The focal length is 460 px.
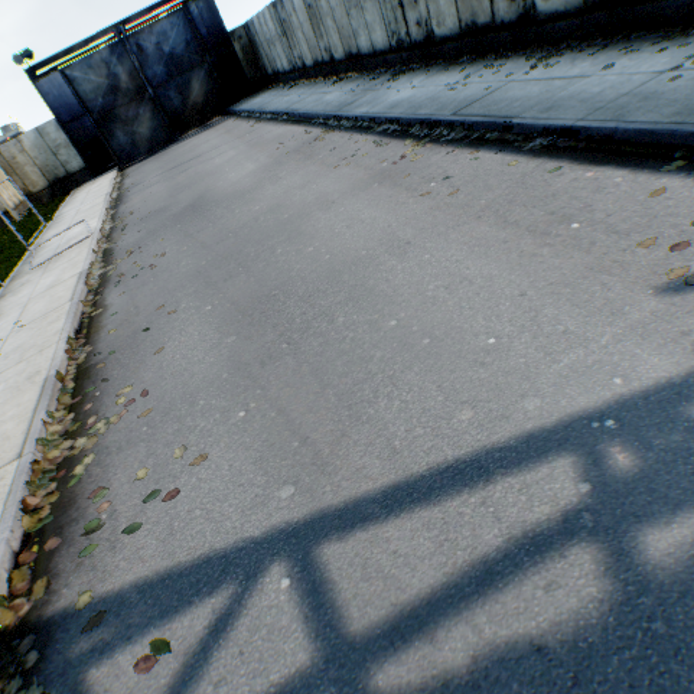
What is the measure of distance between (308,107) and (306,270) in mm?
12038

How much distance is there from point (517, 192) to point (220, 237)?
17.9 feet

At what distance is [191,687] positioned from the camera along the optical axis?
251cm

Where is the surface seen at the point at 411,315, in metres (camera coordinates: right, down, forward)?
(0.61, -0.30, 4.56)

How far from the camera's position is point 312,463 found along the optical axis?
138 inches

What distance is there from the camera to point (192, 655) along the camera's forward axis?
2.64 m

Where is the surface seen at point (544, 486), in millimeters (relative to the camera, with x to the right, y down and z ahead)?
(1128, 812, 2780)

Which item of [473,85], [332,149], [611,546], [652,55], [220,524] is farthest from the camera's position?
[332,149]

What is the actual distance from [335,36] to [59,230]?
41.1 feet

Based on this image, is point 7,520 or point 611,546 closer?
point 611,546

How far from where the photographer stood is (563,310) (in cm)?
388

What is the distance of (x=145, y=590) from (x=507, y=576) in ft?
7.84

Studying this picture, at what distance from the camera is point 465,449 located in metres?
3.16

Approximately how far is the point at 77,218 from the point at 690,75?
18.1 meters

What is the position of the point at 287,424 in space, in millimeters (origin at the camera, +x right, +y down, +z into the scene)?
(-525, 675, 3945)

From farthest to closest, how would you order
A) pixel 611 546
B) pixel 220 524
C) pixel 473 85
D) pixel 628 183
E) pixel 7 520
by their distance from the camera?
pixel 473 85, pixel 628 183, pixel 7 520, pixel 220 524, pixel 611 546

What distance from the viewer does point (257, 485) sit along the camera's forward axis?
3519 millimetres

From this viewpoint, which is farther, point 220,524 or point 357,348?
point 357,348

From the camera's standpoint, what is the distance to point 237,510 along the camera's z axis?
11.1ft

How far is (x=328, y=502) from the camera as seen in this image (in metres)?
3.18

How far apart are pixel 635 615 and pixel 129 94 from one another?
3205 centimetres

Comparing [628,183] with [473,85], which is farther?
[473,85]

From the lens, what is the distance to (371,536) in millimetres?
2883
